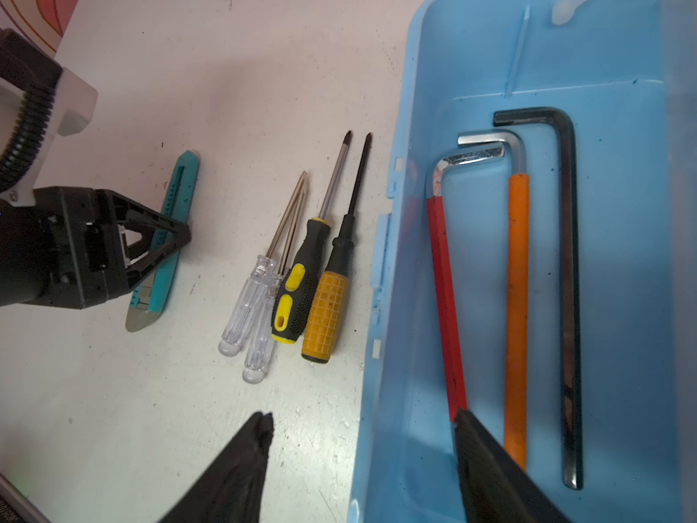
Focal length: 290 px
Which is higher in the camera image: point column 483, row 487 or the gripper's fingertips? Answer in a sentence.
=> In the camera image, the gripper's fingertips appear higher than point column 483, row 487.
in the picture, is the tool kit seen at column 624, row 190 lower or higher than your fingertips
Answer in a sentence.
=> In the picture, the tool kit seen at column 624, row 190 appears higher than the fingertips.
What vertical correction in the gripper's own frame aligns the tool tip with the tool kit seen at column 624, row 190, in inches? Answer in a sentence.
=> The TCP, moving up or down in the gripper's own frame to center on the tool kit seen at column 624, row 190, needs to go 1.8 in up.
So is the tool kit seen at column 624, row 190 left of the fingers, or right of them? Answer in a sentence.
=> The tool kit seen at column 624, row 190 lies to the gripper's right.
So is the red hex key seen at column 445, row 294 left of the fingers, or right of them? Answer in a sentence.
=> The red hex key seen at column 445, row 294 lies to the gripper's right.
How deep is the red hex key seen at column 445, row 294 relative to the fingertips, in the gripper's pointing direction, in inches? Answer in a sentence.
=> The along-axis distance from the fingertips to the red hex key seen at column 445, row 294 works out to 3.5 in.
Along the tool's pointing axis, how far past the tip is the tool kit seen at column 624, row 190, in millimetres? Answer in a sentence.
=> The approach-axis offset between the TCP and the tool kit seen at column 624, row 190 is 103 mm.
